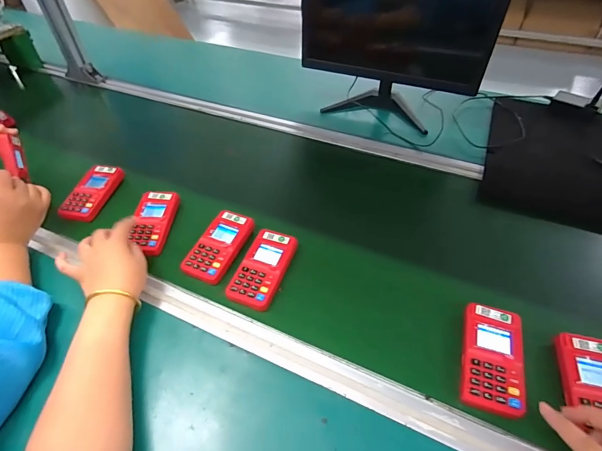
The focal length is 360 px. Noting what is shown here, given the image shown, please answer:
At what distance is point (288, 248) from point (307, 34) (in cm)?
50.3

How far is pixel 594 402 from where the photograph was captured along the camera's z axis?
0.392 meters

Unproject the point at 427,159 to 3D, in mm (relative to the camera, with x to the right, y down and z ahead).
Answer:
(240, -127, 699)

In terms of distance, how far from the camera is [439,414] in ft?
1.315

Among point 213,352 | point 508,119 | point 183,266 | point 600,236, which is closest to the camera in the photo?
point 213,352

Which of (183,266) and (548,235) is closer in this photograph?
(183,266)

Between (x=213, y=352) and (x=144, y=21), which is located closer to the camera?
(x=213, y=352)

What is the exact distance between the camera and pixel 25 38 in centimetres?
91.8

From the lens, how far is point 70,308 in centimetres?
48.7

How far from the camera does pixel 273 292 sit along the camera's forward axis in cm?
48.8

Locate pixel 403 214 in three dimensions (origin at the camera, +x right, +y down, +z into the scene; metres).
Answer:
(0.215, -0.022, 0.771)

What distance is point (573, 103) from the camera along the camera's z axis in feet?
2.391

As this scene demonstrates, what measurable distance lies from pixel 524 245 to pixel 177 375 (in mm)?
770

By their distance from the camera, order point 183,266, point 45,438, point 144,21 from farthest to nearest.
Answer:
point 144,21 → point 183,266 → point 45,438

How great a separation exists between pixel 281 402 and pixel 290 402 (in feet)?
0.034

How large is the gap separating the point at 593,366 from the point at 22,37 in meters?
1.327

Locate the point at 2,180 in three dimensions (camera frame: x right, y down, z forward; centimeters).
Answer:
(-42.2, -6.3, 50.0)

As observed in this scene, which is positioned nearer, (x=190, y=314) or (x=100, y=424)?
(x=100, y=424)

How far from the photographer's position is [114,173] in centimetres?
64.6

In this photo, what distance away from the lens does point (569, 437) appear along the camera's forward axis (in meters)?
0.332

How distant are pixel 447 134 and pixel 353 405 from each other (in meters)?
0.582

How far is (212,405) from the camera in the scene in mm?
411

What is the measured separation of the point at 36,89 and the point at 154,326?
864 mm
